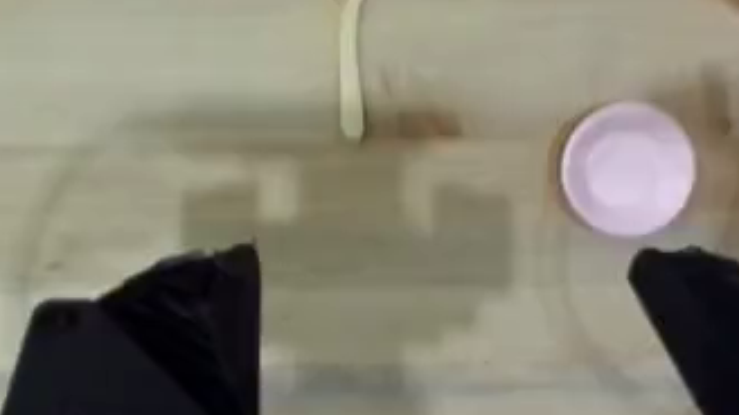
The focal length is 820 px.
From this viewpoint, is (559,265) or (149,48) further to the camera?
(559,265)

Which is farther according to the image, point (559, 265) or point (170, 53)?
point (559, 265)

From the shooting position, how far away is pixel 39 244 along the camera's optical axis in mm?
471

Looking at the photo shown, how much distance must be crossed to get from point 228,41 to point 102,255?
0.490 feet

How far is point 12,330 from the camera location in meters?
0.469

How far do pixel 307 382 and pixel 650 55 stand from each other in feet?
0.943

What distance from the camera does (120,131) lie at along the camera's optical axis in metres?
0.477

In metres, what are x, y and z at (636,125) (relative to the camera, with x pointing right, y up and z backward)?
(0.157, 0.049, -0.516)

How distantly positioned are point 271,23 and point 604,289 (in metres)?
0.259

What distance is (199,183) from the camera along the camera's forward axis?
1.590 ft

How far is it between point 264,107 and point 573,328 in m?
0.231

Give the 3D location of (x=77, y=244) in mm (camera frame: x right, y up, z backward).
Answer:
(-175, -22, -474)

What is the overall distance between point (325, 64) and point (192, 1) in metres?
0.088

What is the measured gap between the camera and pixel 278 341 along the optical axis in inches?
19.42

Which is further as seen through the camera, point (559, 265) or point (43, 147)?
point (559, 265)

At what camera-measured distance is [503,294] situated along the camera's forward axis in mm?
514

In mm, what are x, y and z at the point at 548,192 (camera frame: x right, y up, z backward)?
(107, 9, -517)

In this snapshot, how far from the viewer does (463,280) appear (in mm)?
510

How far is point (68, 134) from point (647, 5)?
1.178ft

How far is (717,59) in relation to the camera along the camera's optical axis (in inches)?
20.95

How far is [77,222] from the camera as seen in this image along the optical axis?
0.474m
